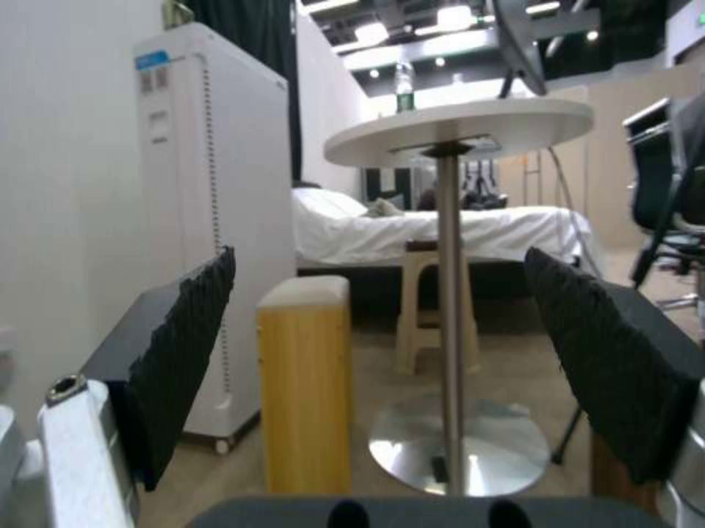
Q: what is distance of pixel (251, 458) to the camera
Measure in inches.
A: Roughly 46.3 inches
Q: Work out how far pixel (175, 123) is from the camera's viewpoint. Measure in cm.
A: Roughly 113.2 centimeters
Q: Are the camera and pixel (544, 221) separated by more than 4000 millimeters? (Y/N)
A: N
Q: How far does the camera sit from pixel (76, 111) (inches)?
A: Roughly 53.3 inches
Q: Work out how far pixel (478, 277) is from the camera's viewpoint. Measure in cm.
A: Roughly 218.1 centimeters
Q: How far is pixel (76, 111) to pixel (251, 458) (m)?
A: Roughly 1.187 meters
